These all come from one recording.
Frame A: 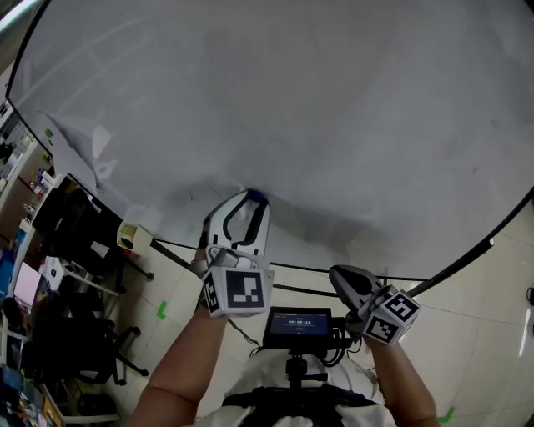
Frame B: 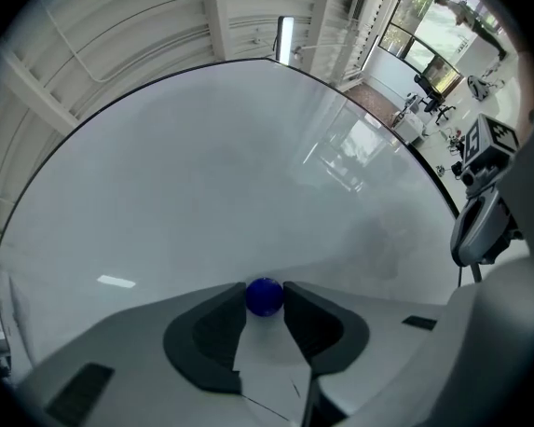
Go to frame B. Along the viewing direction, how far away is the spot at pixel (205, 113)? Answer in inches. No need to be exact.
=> I'd estimate 8 inches.
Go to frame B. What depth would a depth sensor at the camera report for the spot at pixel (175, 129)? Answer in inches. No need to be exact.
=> Maybe 7 inches.
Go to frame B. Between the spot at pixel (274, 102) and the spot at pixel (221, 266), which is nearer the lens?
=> The spot at pixel (221, 266) sits closer.
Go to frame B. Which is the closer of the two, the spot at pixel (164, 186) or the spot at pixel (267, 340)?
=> The spot at pixel (267, 340), by the look of it.
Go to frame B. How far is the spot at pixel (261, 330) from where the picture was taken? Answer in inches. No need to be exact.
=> About 5 inches from the camera.
